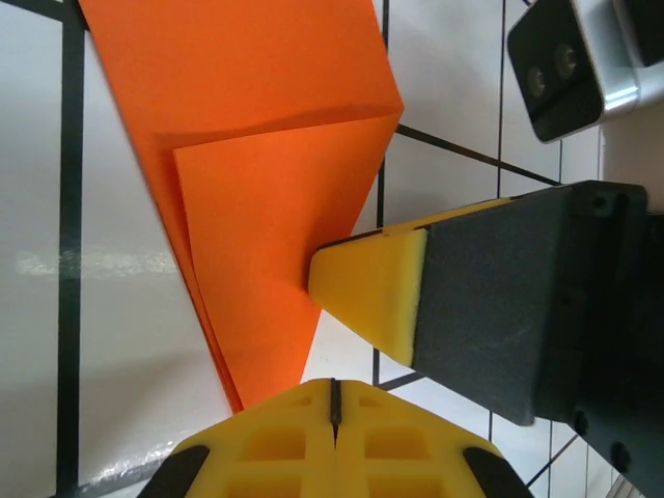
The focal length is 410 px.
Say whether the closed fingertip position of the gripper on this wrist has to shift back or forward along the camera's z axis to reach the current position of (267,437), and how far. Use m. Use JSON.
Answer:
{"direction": "back", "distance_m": 0.022}

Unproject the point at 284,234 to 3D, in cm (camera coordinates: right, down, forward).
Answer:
(-1.3, -0.5, 12.2)

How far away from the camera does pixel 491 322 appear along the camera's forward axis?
0.099 metres

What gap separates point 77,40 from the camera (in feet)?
0.275

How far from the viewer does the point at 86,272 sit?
0.087 m

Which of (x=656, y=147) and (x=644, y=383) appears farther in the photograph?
(x=656, y=147)

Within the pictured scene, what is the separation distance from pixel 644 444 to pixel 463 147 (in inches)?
5.47

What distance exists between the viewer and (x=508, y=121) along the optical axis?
0.747 feet

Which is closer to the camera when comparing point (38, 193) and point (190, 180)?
point (38, 193)

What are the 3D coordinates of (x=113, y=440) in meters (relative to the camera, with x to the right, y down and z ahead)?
(-0.049, 0.042, 0.091)

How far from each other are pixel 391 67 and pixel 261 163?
7.3cm

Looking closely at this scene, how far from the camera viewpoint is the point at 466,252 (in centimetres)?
9.9

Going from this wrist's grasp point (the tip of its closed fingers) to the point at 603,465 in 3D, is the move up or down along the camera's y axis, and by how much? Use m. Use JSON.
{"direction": "down", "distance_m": 0.180}

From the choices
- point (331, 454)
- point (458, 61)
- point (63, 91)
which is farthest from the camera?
point (458, 61)

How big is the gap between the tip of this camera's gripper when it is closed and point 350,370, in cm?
5.1

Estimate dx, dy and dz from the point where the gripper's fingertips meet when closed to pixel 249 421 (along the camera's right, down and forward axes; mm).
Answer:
(-16, -4, -22)

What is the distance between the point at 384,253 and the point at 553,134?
0.077 meters

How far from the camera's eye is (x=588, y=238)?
0.106 m

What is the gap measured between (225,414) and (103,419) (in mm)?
31

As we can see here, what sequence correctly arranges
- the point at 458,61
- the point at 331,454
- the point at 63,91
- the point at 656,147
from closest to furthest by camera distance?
the point at 331,454 → the point at 63,91 → the point at 656,147 → the point at 458,61

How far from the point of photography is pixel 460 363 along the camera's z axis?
0.101 meters

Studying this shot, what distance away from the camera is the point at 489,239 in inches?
3.85

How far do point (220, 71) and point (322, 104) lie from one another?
0.036 metres

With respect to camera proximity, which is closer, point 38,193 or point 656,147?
point 38,193

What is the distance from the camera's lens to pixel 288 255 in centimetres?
12.3

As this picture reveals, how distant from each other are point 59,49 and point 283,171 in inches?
2.32

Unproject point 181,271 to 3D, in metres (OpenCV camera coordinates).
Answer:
(-0.037, 0.005, 0.101)
